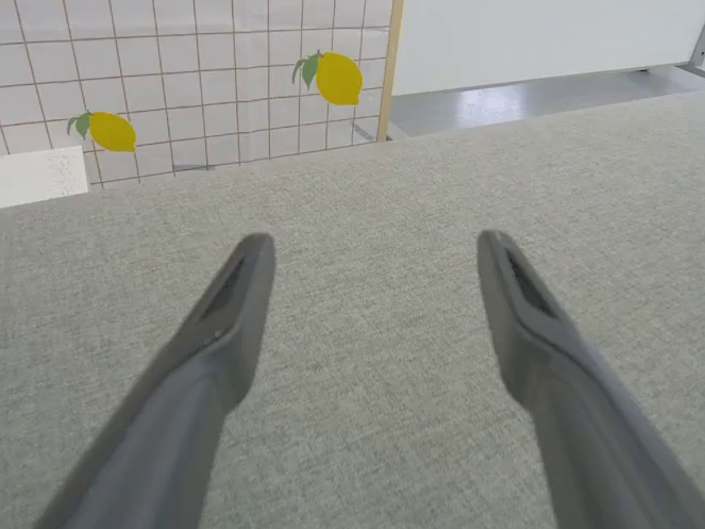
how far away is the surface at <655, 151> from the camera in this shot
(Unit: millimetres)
About 319 mm
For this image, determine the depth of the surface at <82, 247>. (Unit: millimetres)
About 207 mm
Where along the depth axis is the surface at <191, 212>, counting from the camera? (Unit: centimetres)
About 23.1 cm
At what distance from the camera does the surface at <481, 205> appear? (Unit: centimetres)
About 24.8 cm
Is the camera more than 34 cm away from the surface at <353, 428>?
No
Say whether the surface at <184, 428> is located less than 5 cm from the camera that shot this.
No
